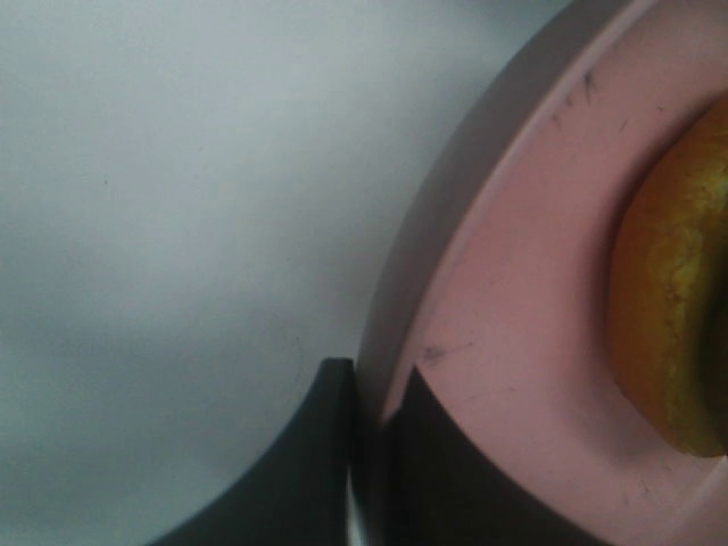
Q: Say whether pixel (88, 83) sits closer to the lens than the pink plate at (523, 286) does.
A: no
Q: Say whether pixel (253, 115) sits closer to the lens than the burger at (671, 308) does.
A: no
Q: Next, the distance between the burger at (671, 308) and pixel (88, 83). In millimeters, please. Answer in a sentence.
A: The distance separating the burger at (671, 308) and pixel (88, 83) is roughly 156 millimeters.
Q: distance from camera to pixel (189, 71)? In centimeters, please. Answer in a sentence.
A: Pixel (189, 71) has a depth from the camera of 17.0 centimeters.
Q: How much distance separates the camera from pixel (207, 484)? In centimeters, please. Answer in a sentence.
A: Pixel (207, 484) sits 21.1 centimeters from the camera.
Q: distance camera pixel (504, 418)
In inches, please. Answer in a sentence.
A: From the lens, pixel (504, 418) is about 5.0 inches away.
